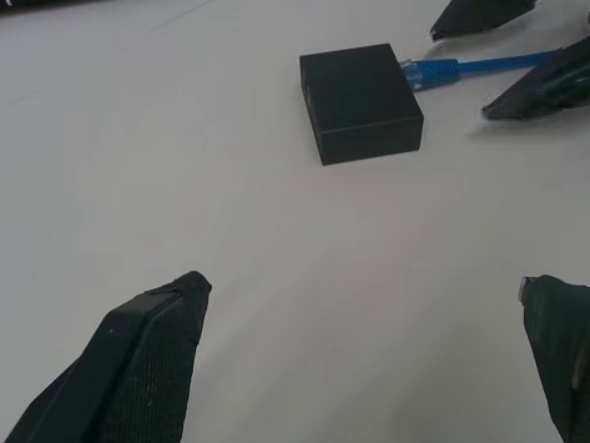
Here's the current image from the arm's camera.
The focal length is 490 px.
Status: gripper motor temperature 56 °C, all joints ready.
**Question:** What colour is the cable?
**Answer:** The cable is blue.

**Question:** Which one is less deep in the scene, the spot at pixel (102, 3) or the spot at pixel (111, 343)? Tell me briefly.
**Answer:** It looks like the spot at pixel (111, 343) is nearer.

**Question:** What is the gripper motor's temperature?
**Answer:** The gripper motor's temperature is 56 °C.

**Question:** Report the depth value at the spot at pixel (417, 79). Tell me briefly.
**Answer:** It's about 0.228 metres away.

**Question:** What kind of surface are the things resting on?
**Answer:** A plain, pale tabletop

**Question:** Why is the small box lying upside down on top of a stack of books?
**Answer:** The small box isn't on a stack of books; it's resting directly on a flat surface.

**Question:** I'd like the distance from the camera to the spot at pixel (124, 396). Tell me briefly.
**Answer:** That's 0.064 metres.

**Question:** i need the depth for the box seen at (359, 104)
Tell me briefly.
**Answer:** I'd say 0.206 metres.

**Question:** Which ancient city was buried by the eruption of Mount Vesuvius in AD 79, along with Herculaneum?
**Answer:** Pompeii was buried by that eruption.

